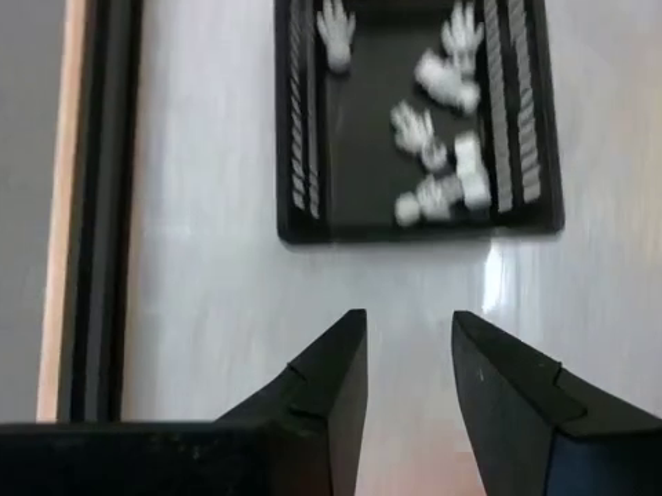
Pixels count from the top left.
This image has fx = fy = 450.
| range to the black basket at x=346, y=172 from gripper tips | 5.3 in |
